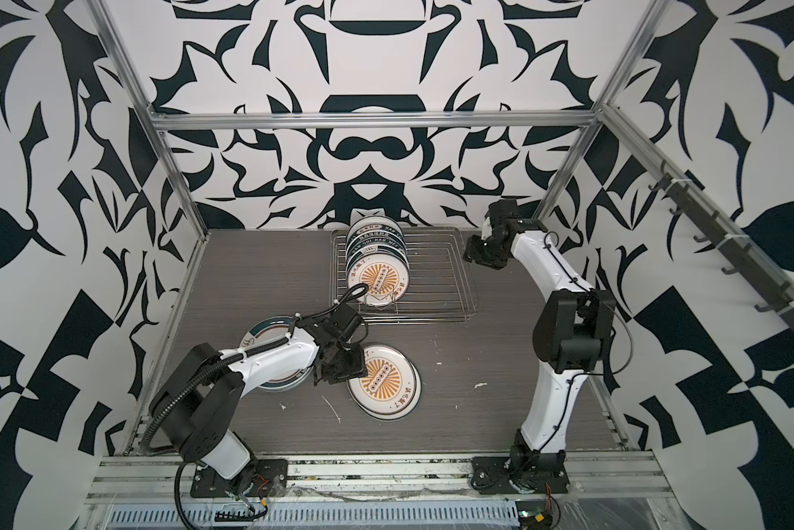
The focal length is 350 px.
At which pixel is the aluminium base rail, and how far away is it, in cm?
(638, 479), 77.1 cm
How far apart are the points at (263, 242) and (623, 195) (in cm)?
106.6
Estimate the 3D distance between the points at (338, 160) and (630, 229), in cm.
78.3
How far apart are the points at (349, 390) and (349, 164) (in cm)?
65.4
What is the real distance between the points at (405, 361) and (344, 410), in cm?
19.7
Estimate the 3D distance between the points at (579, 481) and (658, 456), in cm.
20.3
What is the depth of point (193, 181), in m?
1.109
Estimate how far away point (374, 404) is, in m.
0.839
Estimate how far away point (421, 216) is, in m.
1.232
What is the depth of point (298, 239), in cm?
109.7
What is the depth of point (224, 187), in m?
1.133
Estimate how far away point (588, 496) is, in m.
0.736
